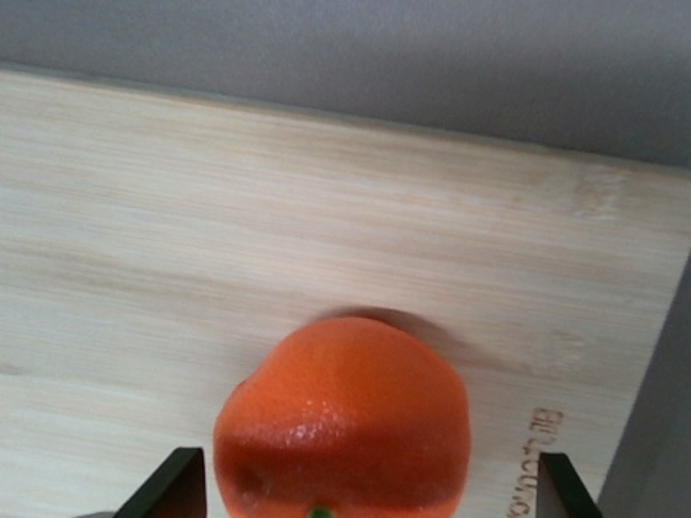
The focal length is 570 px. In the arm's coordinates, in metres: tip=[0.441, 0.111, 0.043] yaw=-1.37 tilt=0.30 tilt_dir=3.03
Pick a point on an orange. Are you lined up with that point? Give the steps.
Orange: pixel (342, 441)
Spot straight below the gripper: (372, 482)
Offset right in the image ≈ -0.004 m
Offset up in the image ≈ 0.026 m
Image right, in the arm's axes = (cos(yaw), sin(yaw)) = (cos(-1.37), sin(-1.37)) = (0.199, -0.980)
Image up, in the arm's axes = (-sin(yaw), cos(yaw)) = (0.980, 0.199)
Move = offset right · image right + offset up · image up = -0.004 · (0.199, -0.980) + 0.026 · (0.980, 0.199) = (0.025, 0.009) m
New position = tip + move = (0.441, 0.111) + (0.025, 0.009) = (0.466, 0.120) m
Length of the move = √(0.025² + 0.009²) = 0.027 m
Lined up (within 0.02 m)? 0.027 ≥ 0.02, so no
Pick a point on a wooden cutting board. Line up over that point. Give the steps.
Wooden cutting board: pixel (136, 240)
Spot straight below the gripper: (372, 482)
Offset right in the image ≈ -0.078 m
Offset up in the image ≈ 0.063 m
Image right, in the arm's axes = (cos(yaw), sin(yaw)) = (cos(-1.37), sin(-1.37)) = (0.199, -0.980)
Image up, in the arm's axes = (-sin(yaw), cos(yaw)) = (0.980, 0.199)
Move = offset right · image right + offset up · image up = -0.078 · (0.199, -0.980) + 0.063 · (0.980, 0.199) = (0.046, 0.089) m
New position = tip + move = (0.441, 0.111) + (0.046, 0.089) = (0.487, 0.200) m
Length of the move = √(0.046² + 0.089²) = 0.100 m
Already lined up (within 0.02 m)? 0.100 ≥ 0.02, so no
